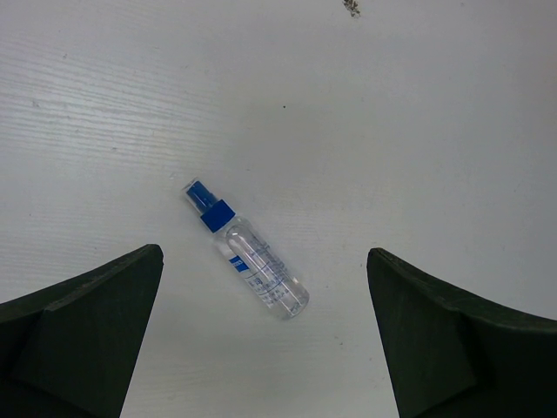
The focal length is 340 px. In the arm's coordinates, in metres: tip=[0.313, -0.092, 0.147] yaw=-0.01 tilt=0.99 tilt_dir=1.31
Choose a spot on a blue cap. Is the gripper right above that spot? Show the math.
Blue cap: pixel (218, 215)
Where the gripper would land: (214, 246)
Error right in the picture ≈ 0.001 m
Error up in the picture ≈ 0.023 m
Picture right, in the arm's axes = (cos(yaw), sin(yaw)) = (cos(-0.01), sin(-0.01)) = (1.000, -0.010)
Picture up, in the arm's axes = (-sin(yaw), cos(yaw)) = (0.010, 1.000)
Move = error right × picture right + error up × picture up = 0.001 × (1.000, -0.010) + 0.023 × (0.010, 1.000) = (0.001, 0.023) m
New position = tip + move = (0.313, -0.092) + (0.001, 0.023) = (0.314, -0.069) m
Distance to move = √(0.001² + 0.023²) = 0.023 m
Lined up (within 0.02 m)? 0.023 ≥ 0.02, so no
